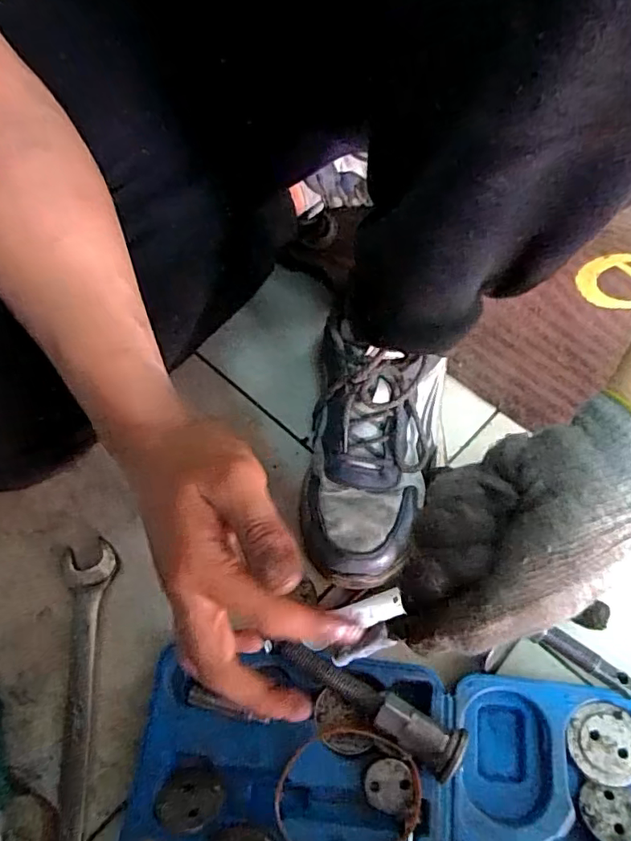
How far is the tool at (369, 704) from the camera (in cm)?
34.1
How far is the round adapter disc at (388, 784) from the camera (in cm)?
33.4
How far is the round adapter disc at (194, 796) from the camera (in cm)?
33.4
